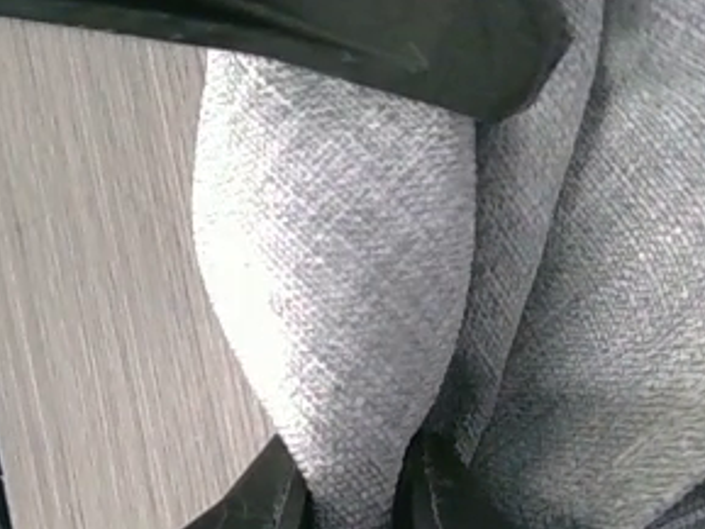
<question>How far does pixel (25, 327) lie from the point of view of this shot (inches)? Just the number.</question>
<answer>9.7</answer>
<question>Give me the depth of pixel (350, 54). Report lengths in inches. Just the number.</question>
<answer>3.8</answer>
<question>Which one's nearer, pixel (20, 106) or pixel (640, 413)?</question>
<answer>pixel (640, 413)</answer>
